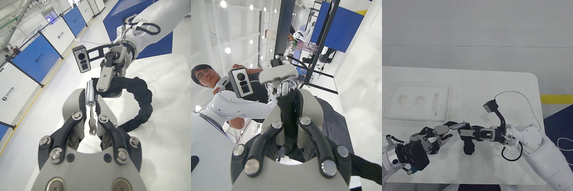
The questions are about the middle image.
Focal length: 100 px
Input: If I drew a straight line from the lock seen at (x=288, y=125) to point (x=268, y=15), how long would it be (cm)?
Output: 696 cm
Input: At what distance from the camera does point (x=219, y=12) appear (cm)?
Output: 340 cm
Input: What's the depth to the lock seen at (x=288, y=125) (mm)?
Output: 108 mm
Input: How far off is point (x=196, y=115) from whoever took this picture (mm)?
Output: 323 mm
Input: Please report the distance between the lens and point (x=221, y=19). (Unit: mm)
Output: 3568 mm
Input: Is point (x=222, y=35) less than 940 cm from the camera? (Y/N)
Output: Y
